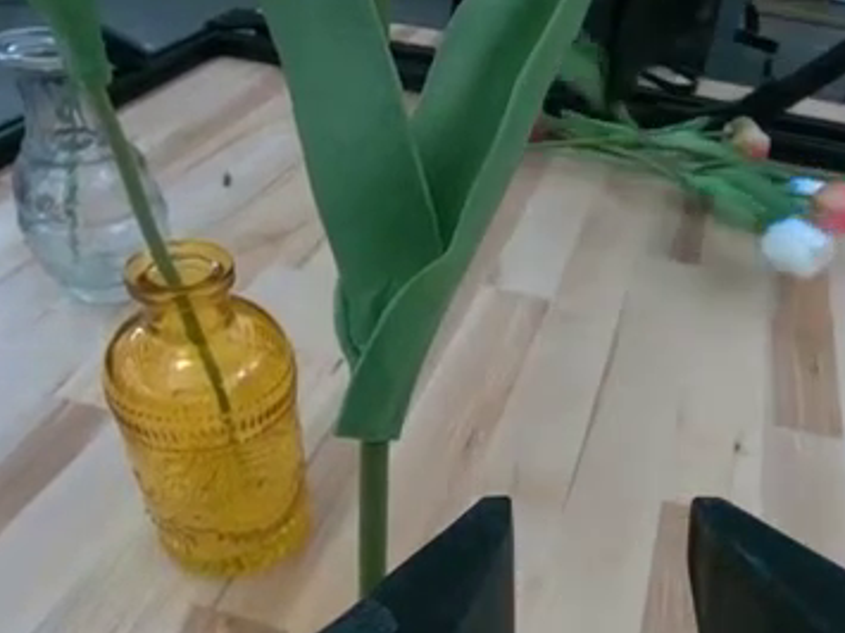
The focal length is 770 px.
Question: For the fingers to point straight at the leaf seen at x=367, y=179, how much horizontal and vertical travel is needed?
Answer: left 30 mm, up 49 mm

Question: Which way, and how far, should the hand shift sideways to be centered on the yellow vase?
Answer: left 120 mm

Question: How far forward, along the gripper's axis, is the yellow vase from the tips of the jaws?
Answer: 150 mm

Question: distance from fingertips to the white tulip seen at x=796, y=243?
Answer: 432 mm

